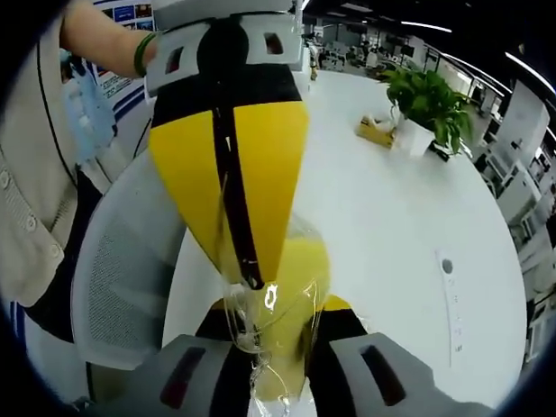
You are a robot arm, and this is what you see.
### Guess how far the potted plant at (423,108) is from the lens. (Unit: cm)
36.8 centimeters

### Guess how far pixel (399,299) is from the lens. (Unit: cm)
27.6 centimeters

### Guess how far pixel (346,53) is from the lens. (Unit: cm)
377.1 centimeters

### Guess how far pixel (151,256) is from the lens. (Unit: cm)
31.6 centimeters

### Guess how far pixel (218,209) is from the lens. (Unit: cm)
6.1 centimeters

### Guess how far pixel (363,88) is from the lens. (Unit: cm)
102.7 centimeters

### At what distance from the camera does pixel (211,108) appear (cm)?
6.1 centimeters

### What is the depth value of pixel (349,175) (cm)?
47.2 centimeters

